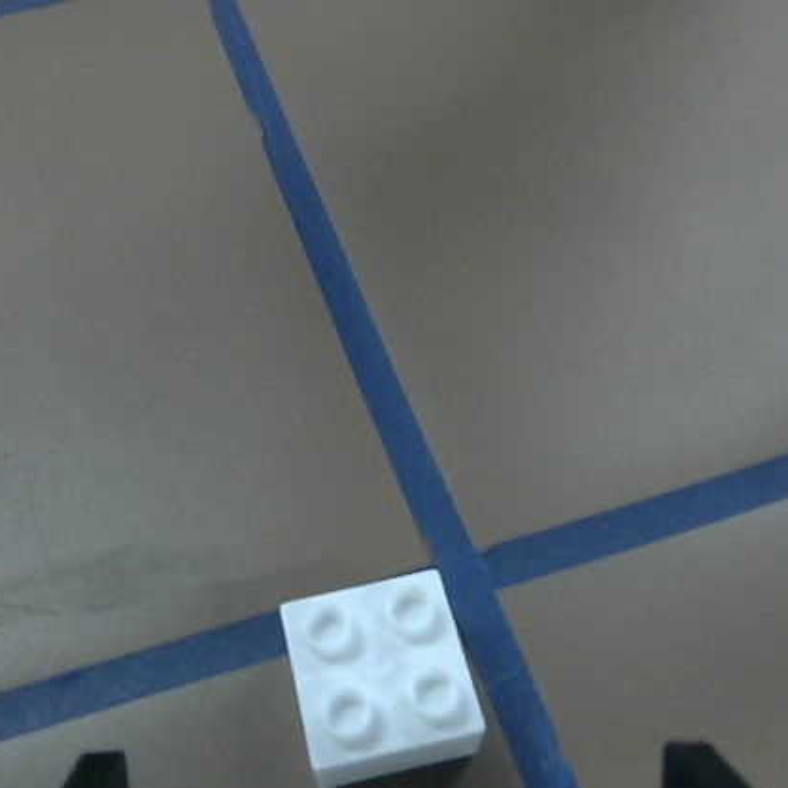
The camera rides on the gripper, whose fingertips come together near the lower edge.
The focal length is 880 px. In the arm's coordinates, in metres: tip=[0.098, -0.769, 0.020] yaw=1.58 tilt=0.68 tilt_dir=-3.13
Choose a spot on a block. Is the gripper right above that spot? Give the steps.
Block: pixel (386, 698)
Spot straight below the gripper: (390, 771)
Gap right in the picture ≈ 0.000 m
Gap up in the picture ≈ 0.011 m
Picture right, in the arm's axes = (cos(yaw), sin(yaw)) = (cos(1.58), sin(1.58)) = (-0.009, 1.000)
Picture up, in the arm's axes = (-sin(yaw), cos(yaw)) = (-1.000, -0.009)
Move = gap right * picture right + gap up * picture up = 0.000 * (-0.009, 1.000) + 0.011 * (-1.000, -0.009) = (-0.011, 0.000) m
Goal = tip + move = (0.098, -0.769) + (-0.011, 0.000) = (0.087, -0.769) m
Length of the move = sqrt((-0.011)^2 + 0.000^2) = 0.011 m
Lined up (within 0.02 m)? 0.011 < 0.02, so yes
